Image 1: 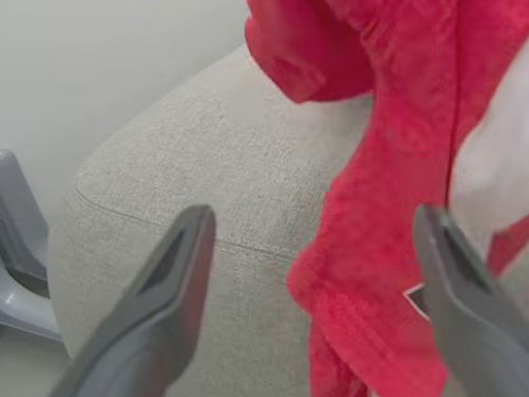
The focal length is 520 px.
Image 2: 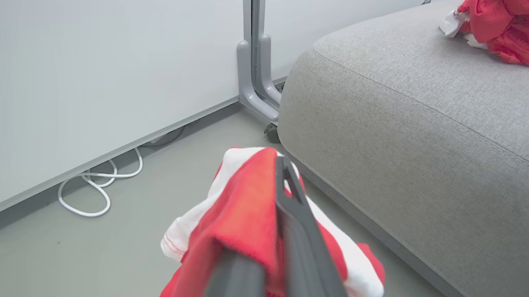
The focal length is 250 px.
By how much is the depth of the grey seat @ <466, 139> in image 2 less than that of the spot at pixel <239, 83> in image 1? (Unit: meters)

0.18 meters

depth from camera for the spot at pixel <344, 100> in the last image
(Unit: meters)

0.39 meters

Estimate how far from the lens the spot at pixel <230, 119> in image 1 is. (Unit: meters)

0.41 meters

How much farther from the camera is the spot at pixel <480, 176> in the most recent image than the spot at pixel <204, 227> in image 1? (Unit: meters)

0.18 meters

